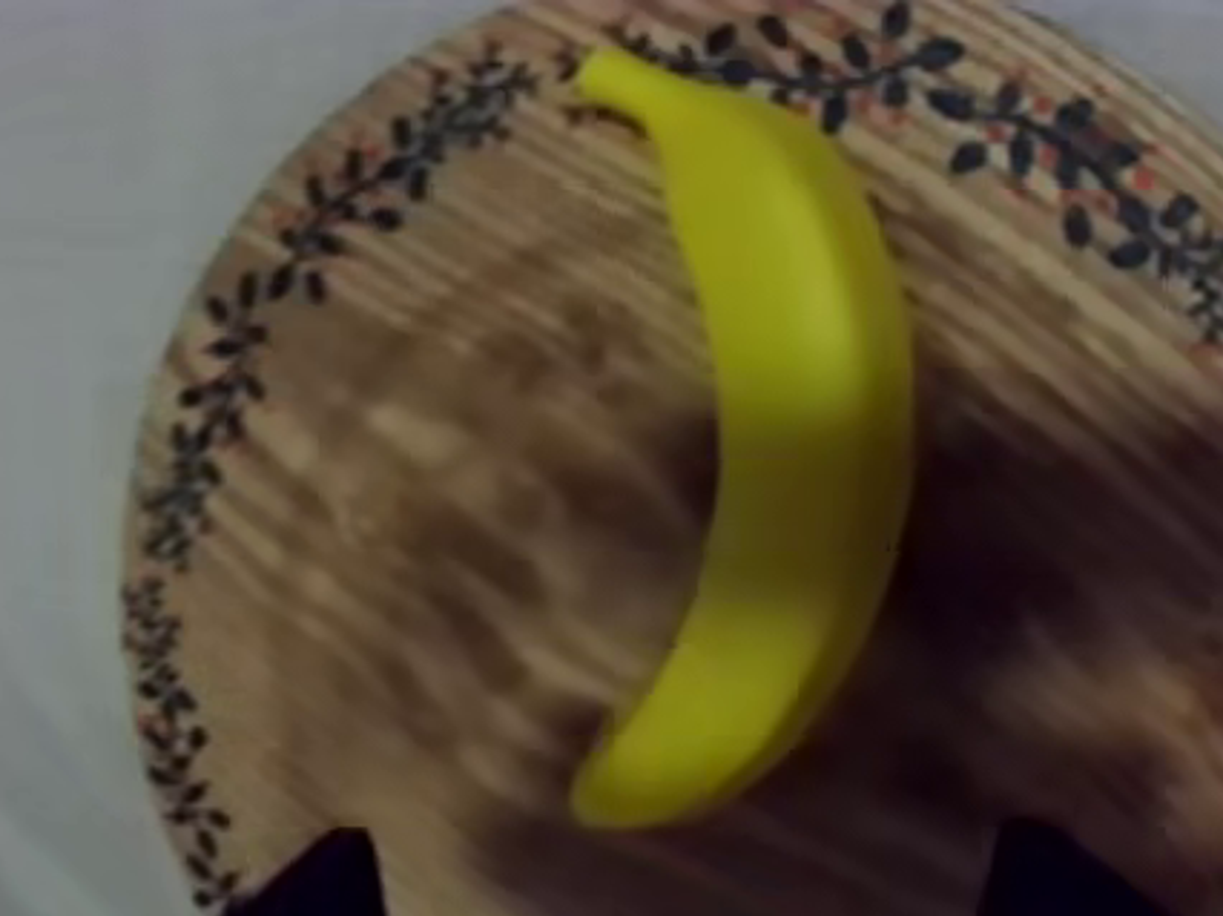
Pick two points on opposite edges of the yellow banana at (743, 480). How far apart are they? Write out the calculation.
Physical size ≈ 13.6 cm
Edge pixels: (742, 788), (745, 96)
Apparent size = √((745 − 742)² + (788 − 96)²) = 692 px
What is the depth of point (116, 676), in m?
0.33
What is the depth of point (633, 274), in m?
0.23
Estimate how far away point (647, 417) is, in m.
0.23
